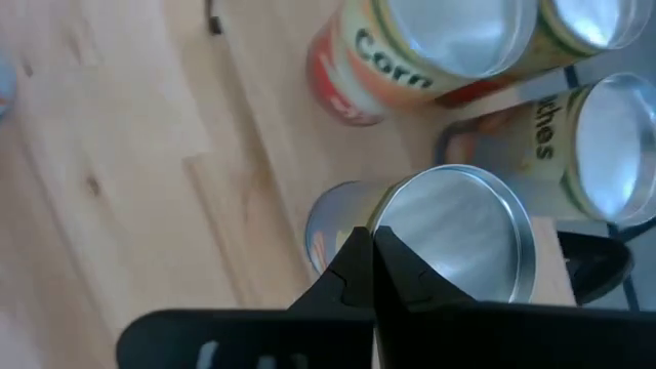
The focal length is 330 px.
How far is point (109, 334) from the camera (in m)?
0.19
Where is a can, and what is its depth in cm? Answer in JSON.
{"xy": [449, 209], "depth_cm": 12.5}
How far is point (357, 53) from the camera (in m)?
0.14
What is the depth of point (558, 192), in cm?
14.8
